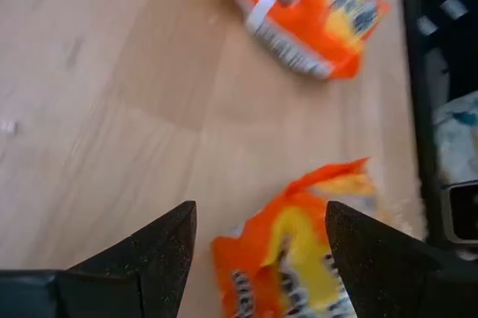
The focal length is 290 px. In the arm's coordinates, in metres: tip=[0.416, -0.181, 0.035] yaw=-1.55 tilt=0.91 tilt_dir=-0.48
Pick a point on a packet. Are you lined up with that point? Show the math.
Packet: pixel (279, 279)
Going straight down, the gripper lands at: (248, 216)
Offset right in the picture ~ 0.008 m
Offset up in the picture ~ -0.024 m
Picture right, in the arm's axes = (cos(yaw), sin(yaw)) = (cos(-1.55), sin(-1.55)) = (0.021, -1.000)
Picture up, in the arm's axes = (-sin(yaw), cos(yaw)) = (1.000, 0.021)
Move = offset right * picture right + offset up * picture up = 0.008 * (0.021, -1.000) + (-0.024) * (1.000, 0.021) = (-0.024, -0.009) m
New position = tip + move = (0.416, -0.181) + (-0.024, -0.009) = (0.392, -0.190) m
Length of the move = sqrt((-0.024)**2 + (-0.009)**2) = 0.026 m
Lined up (within 0.02 m)? 0.026 >= 0.02, so no
